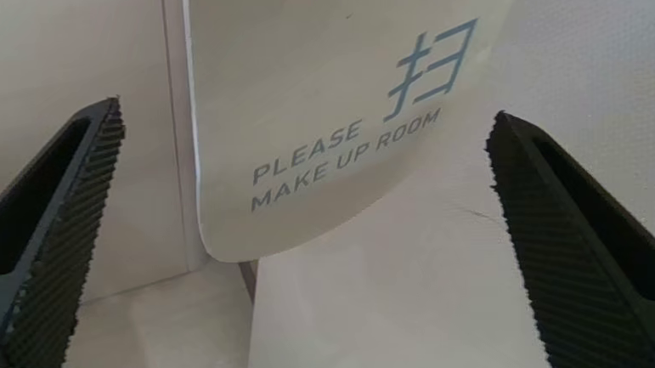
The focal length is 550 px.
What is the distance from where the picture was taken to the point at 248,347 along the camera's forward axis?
3.285 ft

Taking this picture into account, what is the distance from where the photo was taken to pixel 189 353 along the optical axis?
98.1 cm

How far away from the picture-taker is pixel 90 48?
616 mm

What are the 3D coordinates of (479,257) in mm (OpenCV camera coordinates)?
(58, 28, 225)

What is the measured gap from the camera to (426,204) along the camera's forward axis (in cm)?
24.6

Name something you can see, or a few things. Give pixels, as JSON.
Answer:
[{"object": "sign", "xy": [321, 99]}]

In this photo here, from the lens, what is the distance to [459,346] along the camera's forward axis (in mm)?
256

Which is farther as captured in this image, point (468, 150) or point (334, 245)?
point (334, 245)

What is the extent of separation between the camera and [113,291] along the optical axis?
101.7cm

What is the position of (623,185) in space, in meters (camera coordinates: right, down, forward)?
(0.080, 0.000, 0.162)

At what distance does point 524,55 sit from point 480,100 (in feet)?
0.089

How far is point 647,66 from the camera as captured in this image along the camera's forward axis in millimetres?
145

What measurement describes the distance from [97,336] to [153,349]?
108mm

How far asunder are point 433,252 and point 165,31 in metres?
0.518

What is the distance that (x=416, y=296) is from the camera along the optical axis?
278mm

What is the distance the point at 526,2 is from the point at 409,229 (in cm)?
12.3

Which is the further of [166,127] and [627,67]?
[166,127]

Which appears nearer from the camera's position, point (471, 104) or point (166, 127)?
point (471, 104)
